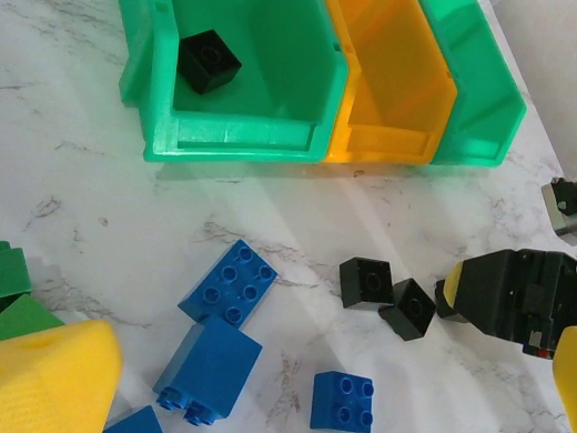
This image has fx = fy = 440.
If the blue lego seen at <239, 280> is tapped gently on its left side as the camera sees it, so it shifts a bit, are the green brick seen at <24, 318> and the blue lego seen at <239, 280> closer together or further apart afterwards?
further apart
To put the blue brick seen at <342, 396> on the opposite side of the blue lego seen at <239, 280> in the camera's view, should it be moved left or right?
left
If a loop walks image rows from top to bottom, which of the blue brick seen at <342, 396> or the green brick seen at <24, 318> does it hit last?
the blue brick
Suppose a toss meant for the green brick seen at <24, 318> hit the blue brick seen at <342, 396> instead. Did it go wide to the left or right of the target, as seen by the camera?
right
